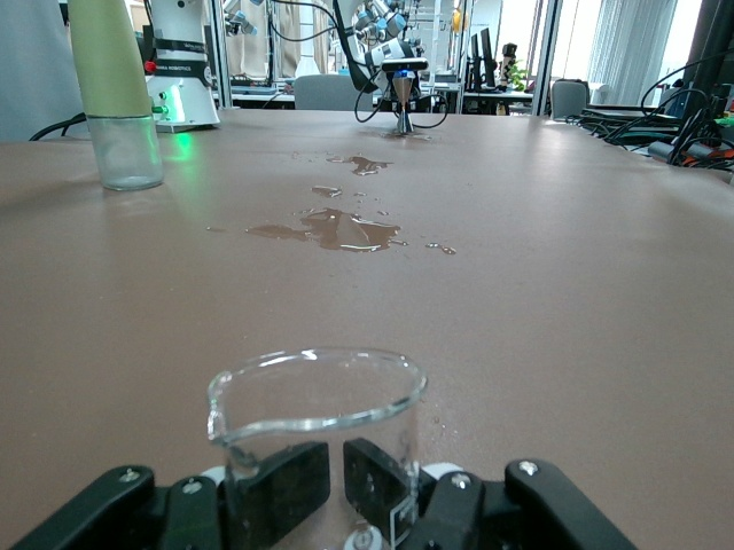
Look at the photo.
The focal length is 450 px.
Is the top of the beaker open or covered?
Open
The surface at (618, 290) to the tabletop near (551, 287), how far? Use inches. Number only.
1.9
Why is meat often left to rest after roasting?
So it keeps more of its juices
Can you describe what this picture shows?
A black gripper is around a clear glass beaker at a brown table with spilled liquid on it, with robot arms and lab equipment in the background.
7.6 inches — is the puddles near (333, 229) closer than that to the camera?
no
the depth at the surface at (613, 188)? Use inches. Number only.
23.6
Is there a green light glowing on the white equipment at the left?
Yes, a green light is glowing there.
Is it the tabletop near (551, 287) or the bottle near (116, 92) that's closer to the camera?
tabletop
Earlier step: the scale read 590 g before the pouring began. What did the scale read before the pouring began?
590 g
